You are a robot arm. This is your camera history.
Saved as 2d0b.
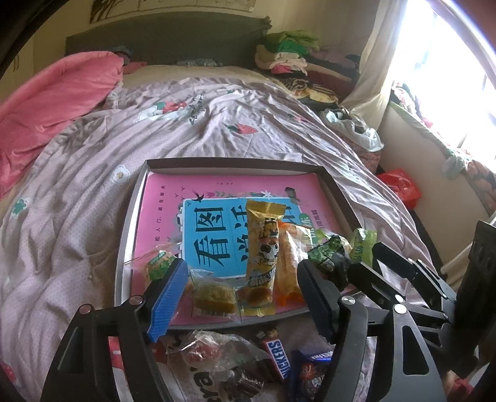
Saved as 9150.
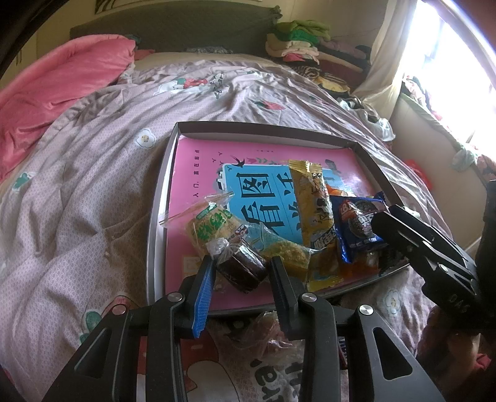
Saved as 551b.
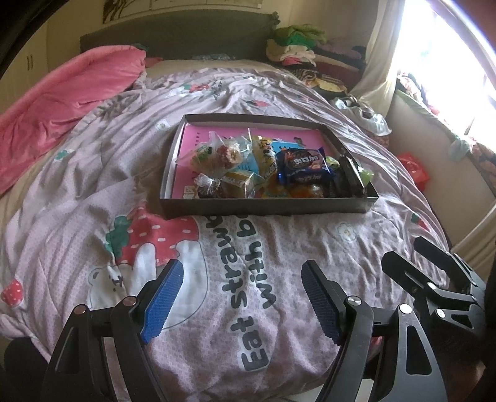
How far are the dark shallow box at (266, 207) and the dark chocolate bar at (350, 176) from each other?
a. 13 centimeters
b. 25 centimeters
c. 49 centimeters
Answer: a
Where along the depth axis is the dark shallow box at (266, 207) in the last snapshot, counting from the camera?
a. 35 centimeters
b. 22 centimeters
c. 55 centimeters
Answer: b
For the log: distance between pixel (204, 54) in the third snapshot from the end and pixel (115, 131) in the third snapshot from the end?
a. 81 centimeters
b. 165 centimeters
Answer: b
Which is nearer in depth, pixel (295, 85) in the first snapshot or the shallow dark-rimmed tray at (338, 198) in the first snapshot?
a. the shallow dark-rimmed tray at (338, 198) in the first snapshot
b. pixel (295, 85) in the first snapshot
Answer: a
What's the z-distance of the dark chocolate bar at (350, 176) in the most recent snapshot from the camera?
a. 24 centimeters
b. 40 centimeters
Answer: a
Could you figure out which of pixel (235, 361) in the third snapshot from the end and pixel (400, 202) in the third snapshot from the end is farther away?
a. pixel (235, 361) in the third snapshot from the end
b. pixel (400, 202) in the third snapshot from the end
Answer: b
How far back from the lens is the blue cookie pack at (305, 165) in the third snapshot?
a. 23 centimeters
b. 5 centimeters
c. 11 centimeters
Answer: a
